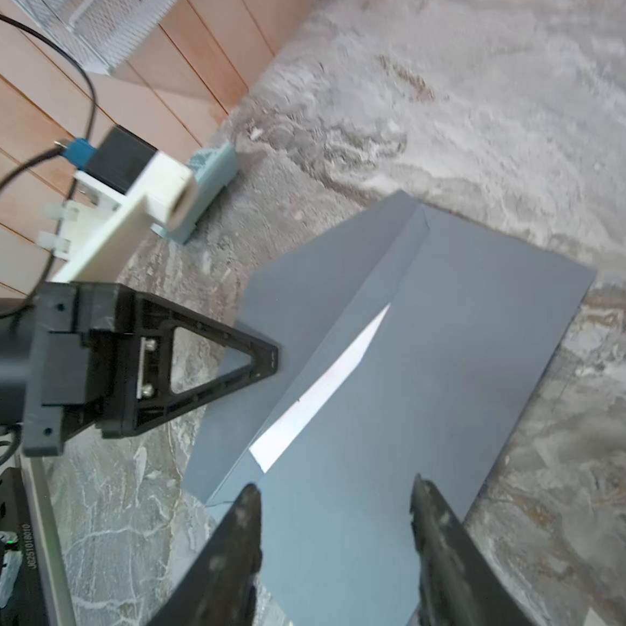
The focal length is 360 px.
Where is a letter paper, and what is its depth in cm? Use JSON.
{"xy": [320, 395], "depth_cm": 24.3}
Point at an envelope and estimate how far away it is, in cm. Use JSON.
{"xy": [433, 371], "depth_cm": 21.7}
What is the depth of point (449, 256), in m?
0.25
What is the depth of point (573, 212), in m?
0.22
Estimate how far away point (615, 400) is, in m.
0.17
